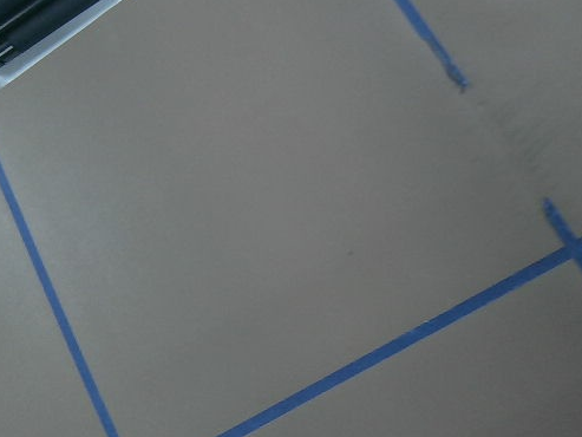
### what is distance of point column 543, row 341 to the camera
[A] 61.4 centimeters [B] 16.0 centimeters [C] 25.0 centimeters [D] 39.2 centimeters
[D] 39.2 centimeters

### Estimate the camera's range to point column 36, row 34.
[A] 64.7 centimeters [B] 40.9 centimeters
[A] 64.7 centimeters

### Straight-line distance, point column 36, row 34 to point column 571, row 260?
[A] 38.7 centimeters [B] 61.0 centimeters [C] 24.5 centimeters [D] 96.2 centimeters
[B] 61.0 centimeters

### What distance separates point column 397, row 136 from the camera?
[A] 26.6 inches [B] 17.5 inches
[B] 17.5 inches

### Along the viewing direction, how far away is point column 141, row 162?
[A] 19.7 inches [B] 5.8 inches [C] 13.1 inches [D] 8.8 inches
[A] 19.7 inches

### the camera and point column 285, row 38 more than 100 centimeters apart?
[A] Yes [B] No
[B] No

